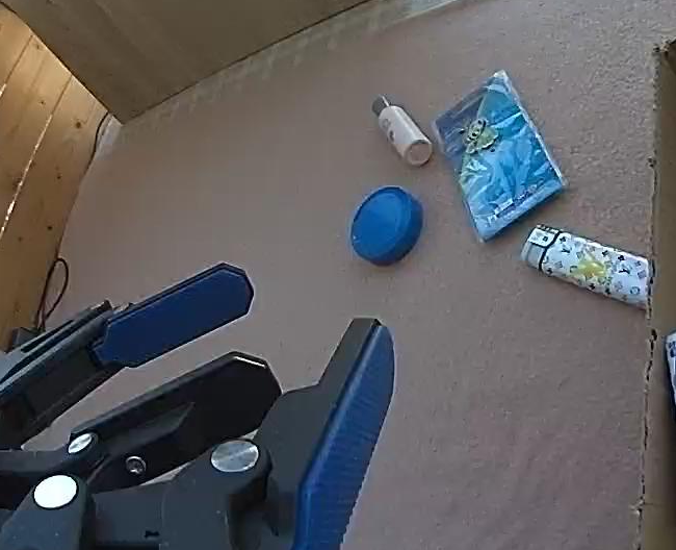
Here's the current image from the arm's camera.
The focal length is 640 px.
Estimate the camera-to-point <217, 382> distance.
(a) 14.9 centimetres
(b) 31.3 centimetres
a
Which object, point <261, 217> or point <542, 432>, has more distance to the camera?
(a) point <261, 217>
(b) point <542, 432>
a
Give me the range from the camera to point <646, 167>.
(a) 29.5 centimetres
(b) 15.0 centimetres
a
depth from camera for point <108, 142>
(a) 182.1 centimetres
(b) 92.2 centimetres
b
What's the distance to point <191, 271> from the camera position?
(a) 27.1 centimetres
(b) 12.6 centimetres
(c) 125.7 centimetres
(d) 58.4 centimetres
d
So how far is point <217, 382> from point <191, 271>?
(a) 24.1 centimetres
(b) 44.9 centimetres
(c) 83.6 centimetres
b
